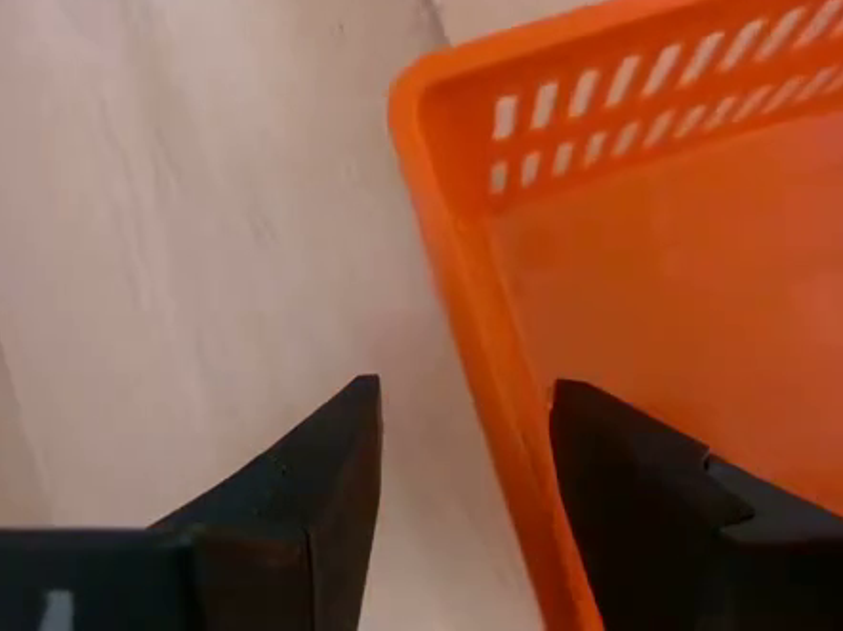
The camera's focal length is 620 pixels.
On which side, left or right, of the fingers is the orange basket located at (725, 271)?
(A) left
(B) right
B

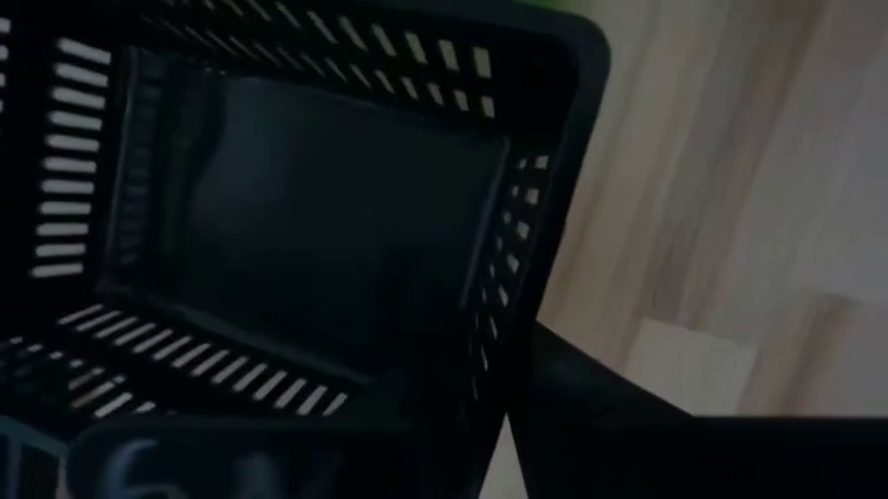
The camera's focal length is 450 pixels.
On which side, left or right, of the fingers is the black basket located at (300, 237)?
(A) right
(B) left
B

